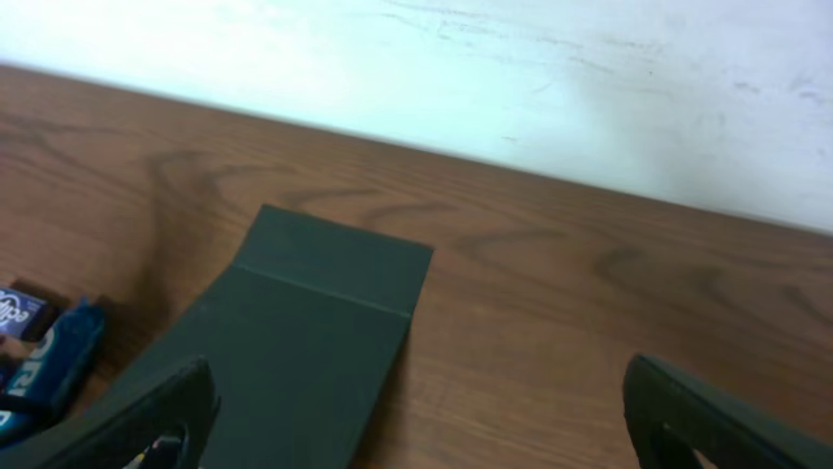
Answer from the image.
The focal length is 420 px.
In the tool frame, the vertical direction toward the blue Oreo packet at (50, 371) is down.
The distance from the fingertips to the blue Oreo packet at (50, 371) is 43 cm.
